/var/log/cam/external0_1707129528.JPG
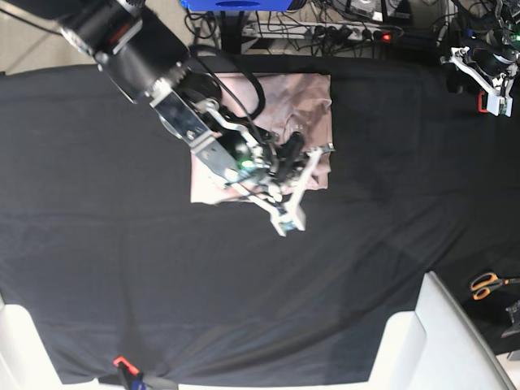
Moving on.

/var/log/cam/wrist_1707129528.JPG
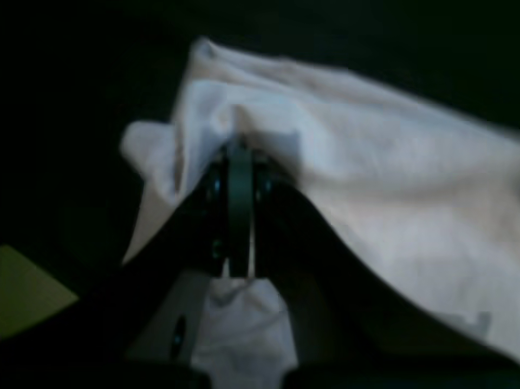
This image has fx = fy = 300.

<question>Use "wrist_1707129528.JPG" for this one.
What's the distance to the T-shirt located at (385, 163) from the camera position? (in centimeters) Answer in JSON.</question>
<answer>{"result_cm": 13.6}</answer>
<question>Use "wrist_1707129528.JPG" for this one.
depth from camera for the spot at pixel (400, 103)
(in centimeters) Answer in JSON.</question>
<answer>{"result_cm": 13.9}</answer>
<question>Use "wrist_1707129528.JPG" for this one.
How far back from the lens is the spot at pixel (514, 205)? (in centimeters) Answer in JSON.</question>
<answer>{"result_cm": 13.3}</answer>
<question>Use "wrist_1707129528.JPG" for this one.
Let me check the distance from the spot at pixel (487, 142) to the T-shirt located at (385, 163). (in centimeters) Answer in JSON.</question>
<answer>{"result_cm": 4.1}</answer>
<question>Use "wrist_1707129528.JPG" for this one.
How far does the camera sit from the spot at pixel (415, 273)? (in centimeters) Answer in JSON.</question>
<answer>{"result_cm": 14.3}</answer>
